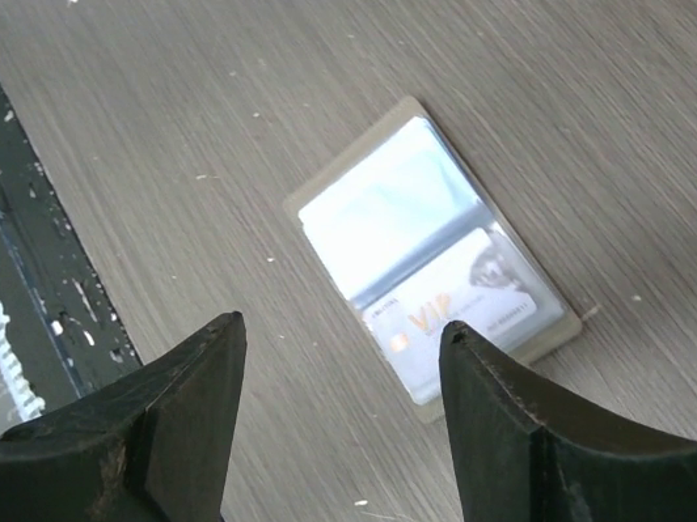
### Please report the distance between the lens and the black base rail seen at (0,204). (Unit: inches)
18.1

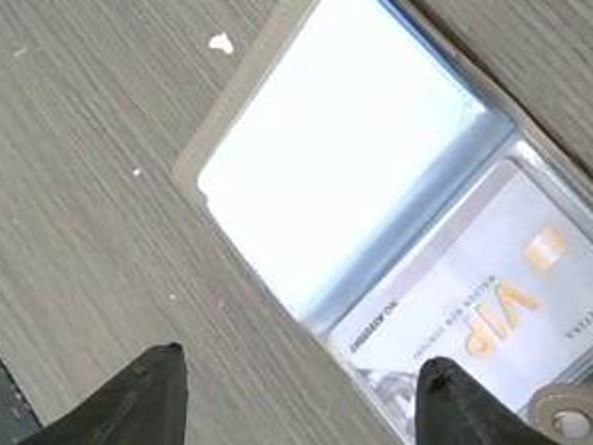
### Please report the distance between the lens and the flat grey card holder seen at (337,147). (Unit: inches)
10.6

